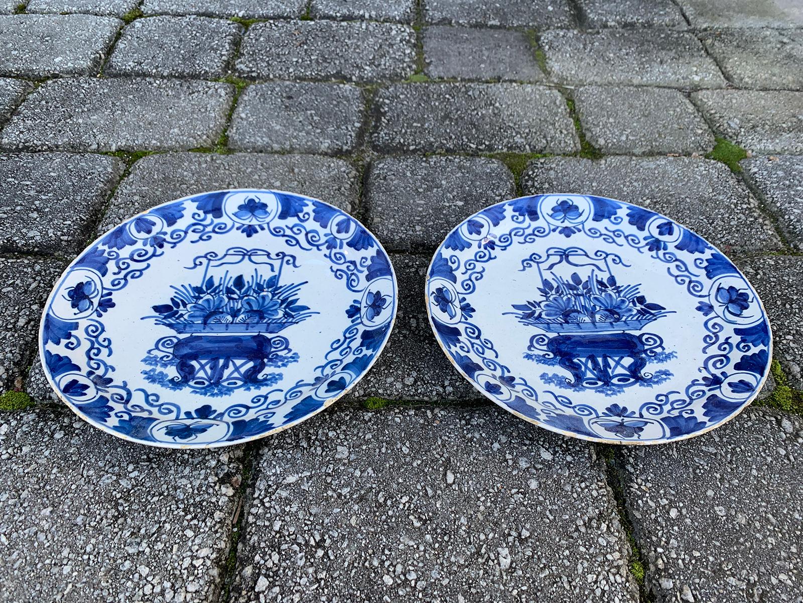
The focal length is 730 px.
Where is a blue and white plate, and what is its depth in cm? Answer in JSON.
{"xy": [218, 317], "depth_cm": 46.2}
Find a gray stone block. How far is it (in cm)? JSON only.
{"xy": [228, 175], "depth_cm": 59.1}
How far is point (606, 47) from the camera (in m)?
0.761
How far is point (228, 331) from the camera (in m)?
0.454
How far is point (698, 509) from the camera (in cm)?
40.1
